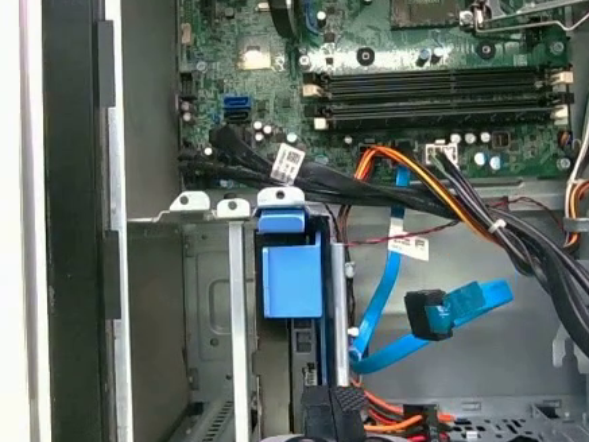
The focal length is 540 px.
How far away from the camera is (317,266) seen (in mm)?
197

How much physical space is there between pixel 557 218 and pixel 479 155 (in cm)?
6.6

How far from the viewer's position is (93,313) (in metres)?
0.19

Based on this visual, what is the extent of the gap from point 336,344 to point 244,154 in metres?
0.12

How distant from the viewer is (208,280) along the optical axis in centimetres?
35.7

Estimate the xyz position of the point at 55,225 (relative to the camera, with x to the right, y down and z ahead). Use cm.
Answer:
(-8.3, 0.2, 18.6)

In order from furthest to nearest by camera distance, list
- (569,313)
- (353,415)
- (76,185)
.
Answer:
(569,313) > (76,185) > (353,415)

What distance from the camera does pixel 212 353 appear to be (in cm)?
35.6

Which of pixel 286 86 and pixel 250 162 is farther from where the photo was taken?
pixel 286 86

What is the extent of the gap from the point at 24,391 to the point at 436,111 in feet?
1.09

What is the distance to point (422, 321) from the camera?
23.2cm

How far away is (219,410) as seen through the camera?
323 mm

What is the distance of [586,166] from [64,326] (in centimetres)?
29.4

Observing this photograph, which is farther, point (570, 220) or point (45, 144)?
point (570, 220)

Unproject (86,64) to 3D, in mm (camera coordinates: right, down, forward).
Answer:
(-73, -55, 186)

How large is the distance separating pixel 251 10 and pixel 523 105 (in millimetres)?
180

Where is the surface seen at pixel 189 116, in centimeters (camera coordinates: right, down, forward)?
(-6.5, -6.5, 33.3)

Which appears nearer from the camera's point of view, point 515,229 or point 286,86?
point 515,229

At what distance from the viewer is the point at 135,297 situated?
261 mm

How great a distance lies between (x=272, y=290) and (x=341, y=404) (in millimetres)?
57

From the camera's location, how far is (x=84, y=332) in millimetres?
186

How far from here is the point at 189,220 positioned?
0.730 feet

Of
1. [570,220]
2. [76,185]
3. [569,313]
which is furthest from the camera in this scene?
[570,220]
